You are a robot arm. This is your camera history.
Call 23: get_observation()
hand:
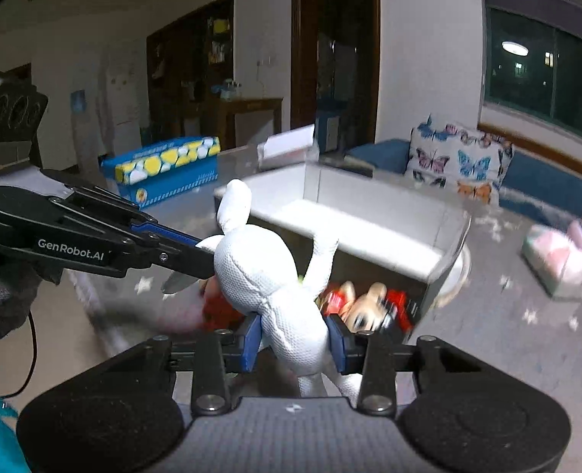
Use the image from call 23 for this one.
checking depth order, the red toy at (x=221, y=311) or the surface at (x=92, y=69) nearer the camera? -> the red toy at (x=221, y=311)
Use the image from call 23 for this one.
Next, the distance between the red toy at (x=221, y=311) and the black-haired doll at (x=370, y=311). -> 0.128 m
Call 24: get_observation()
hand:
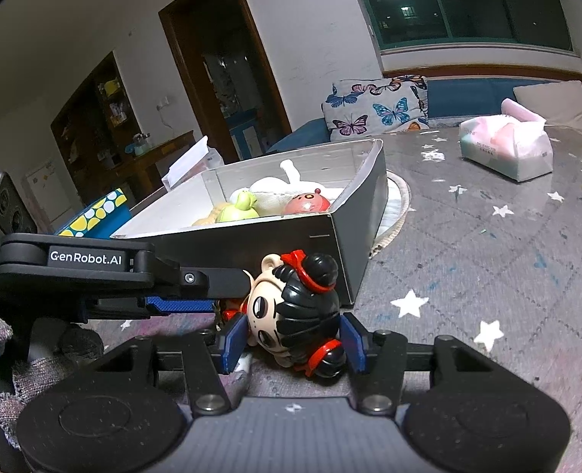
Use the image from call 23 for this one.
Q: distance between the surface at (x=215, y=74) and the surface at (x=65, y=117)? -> 2.527 m
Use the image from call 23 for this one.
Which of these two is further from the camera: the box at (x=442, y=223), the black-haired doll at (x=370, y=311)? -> the box
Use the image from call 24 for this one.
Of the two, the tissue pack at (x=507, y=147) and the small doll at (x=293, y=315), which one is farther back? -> the tissue pack
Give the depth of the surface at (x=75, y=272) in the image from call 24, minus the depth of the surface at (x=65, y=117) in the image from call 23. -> -2.961 m
